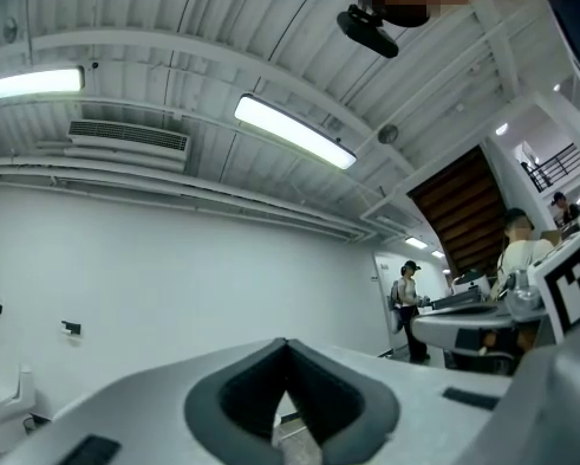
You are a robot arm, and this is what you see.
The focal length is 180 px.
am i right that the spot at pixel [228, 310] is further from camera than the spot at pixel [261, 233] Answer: no
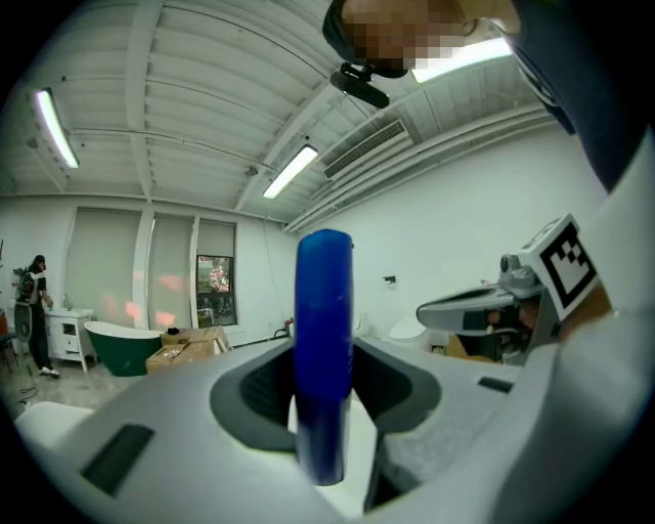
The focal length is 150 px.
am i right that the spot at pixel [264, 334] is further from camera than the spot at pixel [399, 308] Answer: yes
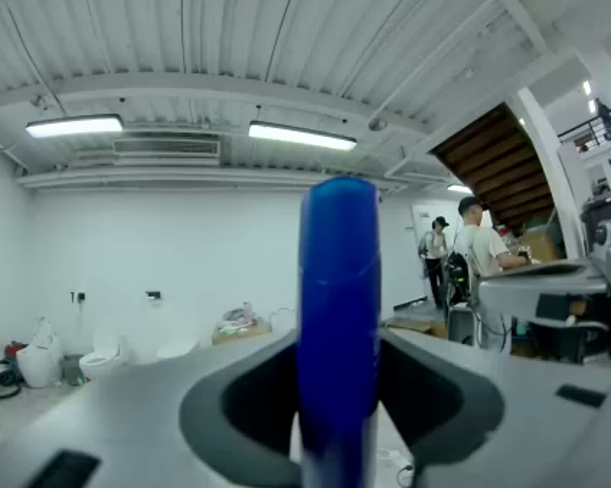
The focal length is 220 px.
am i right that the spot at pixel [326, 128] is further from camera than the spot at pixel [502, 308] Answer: yes
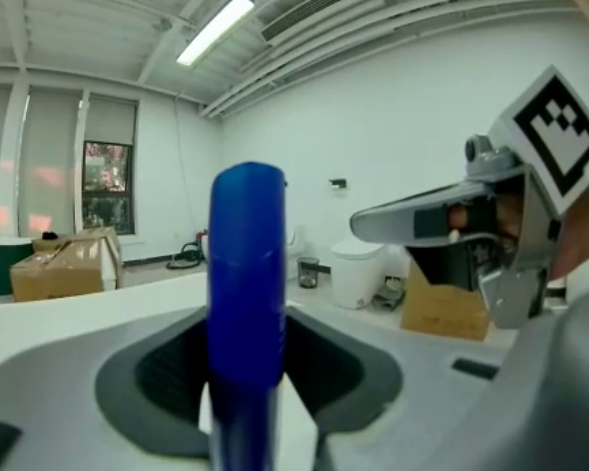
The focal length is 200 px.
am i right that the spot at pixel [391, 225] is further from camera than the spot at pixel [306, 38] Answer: no
